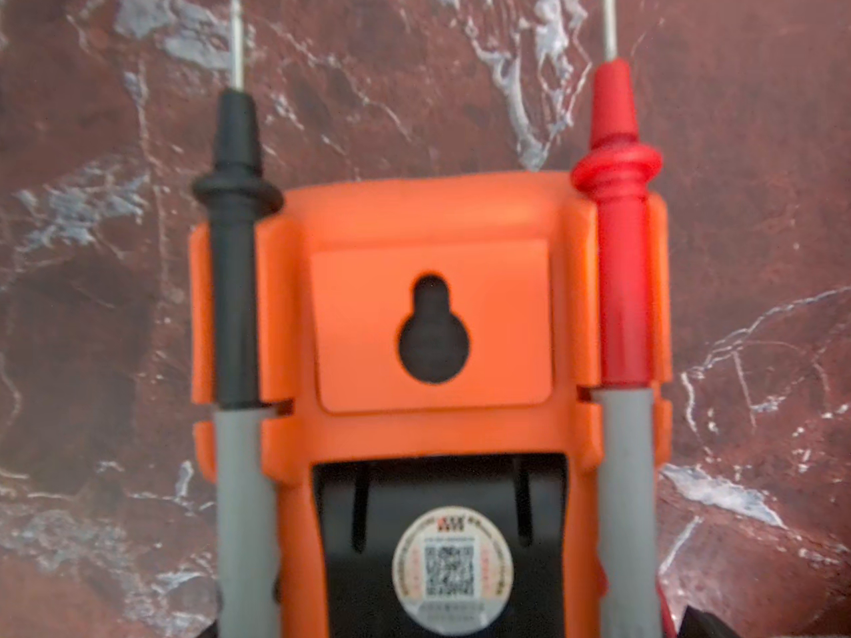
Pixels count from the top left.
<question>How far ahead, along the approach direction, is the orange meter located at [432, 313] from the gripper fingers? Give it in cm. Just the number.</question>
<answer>0.9</answer>
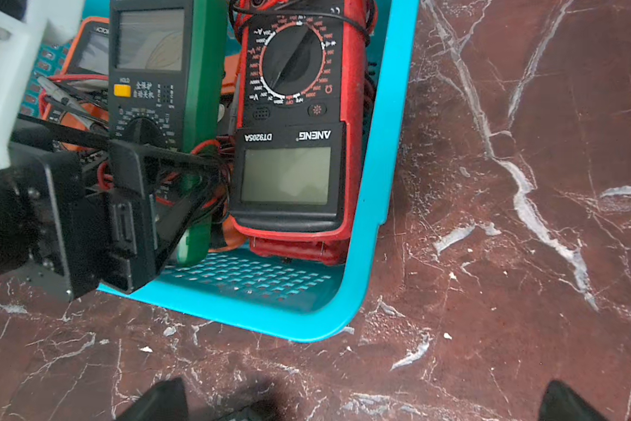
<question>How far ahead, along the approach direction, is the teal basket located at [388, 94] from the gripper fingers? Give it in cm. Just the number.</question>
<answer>14.8</answer>
